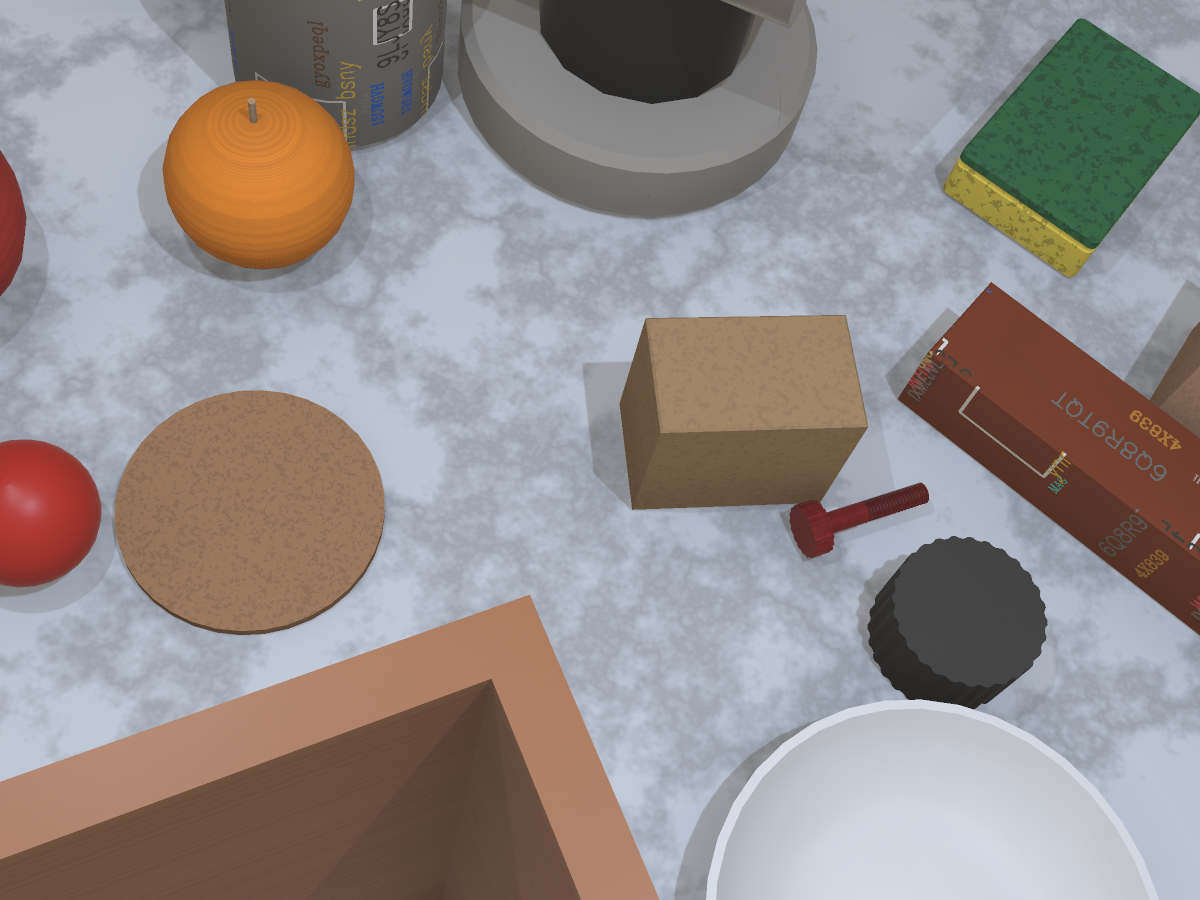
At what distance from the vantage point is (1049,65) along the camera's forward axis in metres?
0.605

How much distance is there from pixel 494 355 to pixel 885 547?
0.156 metres

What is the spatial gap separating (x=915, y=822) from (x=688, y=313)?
0.661 feet

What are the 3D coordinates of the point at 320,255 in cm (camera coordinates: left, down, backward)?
(10.3, -7.2, -55.0)

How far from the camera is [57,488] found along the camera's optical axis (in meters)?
0.452

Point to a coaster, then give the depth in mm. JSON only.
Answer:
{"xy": [250, 512], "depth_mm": 497}

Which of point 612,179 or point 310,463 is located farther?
point 612,179

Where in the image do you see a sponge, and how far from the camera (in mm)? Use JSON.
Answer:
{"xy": [1073, 146], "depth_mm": 587}

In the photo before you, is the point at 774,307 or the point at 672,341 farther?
the point at 774,307

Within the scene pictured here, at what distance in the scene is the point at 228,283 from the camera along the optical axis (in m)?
0.540

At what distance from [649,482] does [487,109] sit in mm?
165

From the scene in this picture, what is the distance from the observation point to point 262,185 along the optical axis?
1.627 feet

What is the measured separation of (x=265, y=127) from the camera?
0.498 metres

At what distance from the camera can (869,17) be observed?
0.640 metres

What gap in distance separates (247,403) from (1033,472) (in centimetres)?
27.8

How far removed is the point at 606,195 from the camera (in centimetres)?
56.3

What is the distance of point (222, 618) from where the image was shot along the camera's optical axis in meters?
0.480

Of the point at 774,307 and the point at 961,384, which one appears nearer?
the point at 961,384

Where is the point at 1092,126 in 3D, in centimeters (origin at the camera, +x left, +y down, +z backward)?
(-19.6, -12.9, -59.3)
